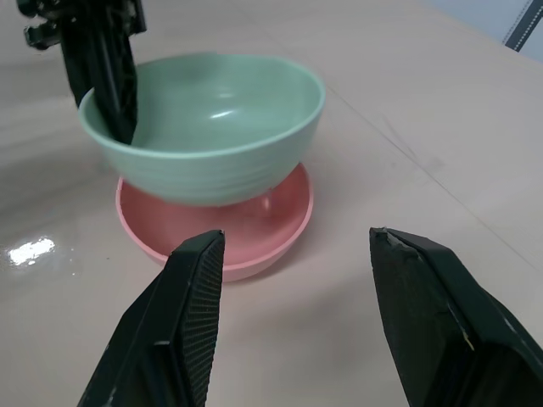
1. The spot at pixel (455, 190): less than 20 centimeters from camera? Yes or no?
no
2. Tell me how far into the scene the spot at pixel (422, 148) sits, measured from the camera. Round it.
38 centimeters
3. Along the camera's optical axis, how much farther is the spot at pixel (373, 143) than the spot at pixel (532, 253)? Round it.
7 centimeters
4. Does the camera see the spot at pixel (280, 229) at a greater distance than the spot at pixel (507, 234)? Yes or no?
no
